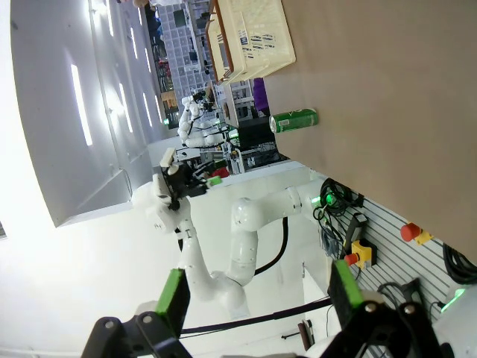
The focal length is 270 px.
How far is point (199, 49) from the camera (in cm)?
644.8
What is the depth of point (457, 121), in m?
0.28
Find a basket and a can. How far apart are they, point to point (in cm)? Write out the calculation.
Basket: at (250, 33), depth ≈ 69.9 cm
Can: at (292, 120), depth ≈ 70.9 cm
Gap across the image ≈ 28.7 cm
Depth gap = 70.9 - 69.9 = 1.0 cm
Straight-line distance = √(gap across the image² + depth gap²) = √(28.7² + 1.0²) = 28.7 cm
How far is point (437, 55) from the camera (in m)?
0.28
